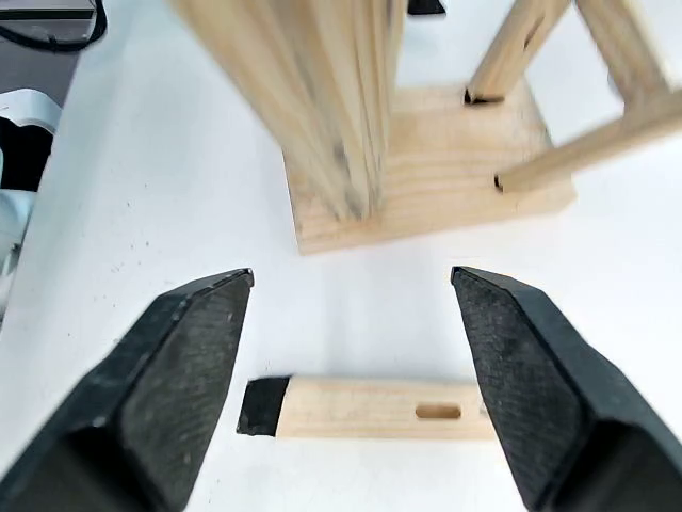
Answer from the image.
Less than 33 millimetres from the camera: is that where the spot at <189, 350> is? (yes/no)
No
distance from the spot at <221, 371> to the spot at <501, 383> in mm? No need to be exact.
Roughly 66 millimetres in a straight line.
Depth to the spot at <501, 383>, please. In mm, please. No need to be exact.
73 millimetres from the camera.
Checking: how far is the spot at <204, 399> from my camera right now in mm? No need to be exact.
It's about 72 millimetres away.
